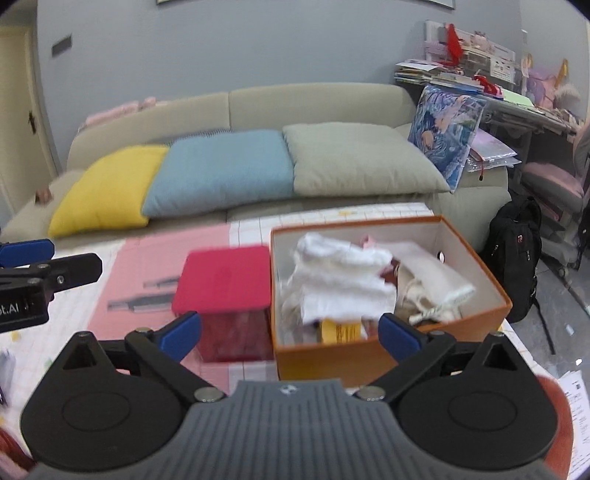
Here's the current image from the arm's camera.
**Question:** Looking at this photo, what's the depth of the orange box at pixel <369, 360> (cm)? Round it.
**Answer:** 27 cm.

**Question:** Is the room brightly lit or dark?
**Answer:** The room is fairly brightly and evenly lit.

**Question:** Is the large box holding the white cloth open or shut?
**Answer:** The box is open at the top.

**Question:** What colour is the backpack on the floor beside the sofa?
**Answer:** Black

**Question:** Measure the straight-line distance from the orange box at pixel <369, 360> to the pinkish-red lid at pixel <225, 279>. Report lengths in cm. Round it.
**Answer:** 19 cm.

